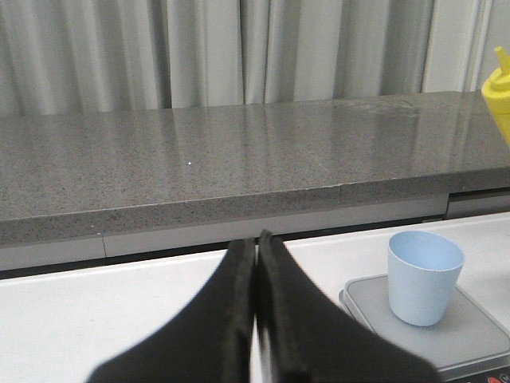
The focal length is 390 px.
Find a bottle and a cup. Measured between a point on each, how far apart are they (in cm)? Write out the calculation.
Bottle: pixel (496, 87), depth: about 40.0 cm
Cup: pixel (413, 297), depth: about 41.9 cm
Offset across the image: about 23.2 cm
Depth offset = 41.9 - 40.0 = 1.9 cm
Straight-line distance = sqrt(offset across the image^2 + depth offset^2) = sqrt(23.2^2 + 1.9^2) = 23.3 cm
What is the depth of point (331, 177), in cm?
65.8
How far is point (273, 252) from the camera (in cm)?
10.9
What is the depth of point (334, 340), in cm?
6.7
